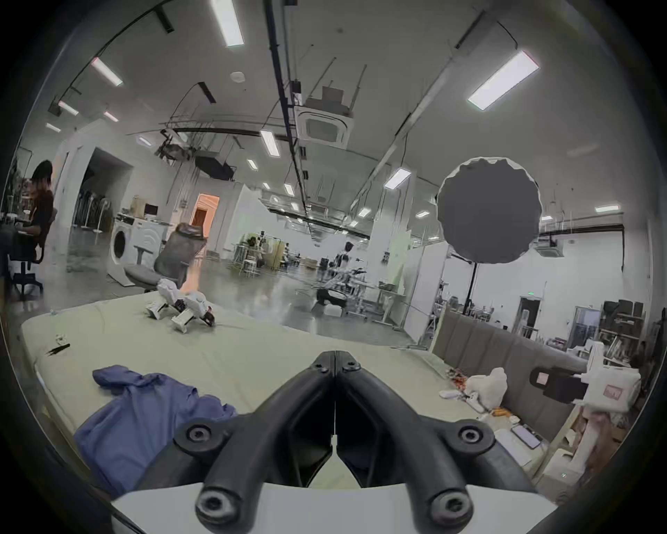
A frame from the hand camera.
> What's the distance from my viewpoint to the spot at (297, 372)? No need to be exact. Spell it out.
seventy-one centimetres
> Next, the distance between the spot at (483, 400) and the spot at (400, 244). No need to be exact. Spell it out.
four hundred twenty-three centimetres
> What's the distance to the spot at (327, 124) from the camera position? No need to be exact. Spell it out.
two hundred eighty-nine centimetres
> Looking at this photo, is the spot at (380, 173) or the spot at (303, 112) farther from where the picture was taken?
the spot at (380, 173)
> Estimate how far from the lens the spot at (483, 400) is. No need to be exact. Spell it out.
fifty-nine centimetres
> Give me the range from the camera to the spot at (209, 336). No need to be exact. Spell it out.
seventy-three centimetres
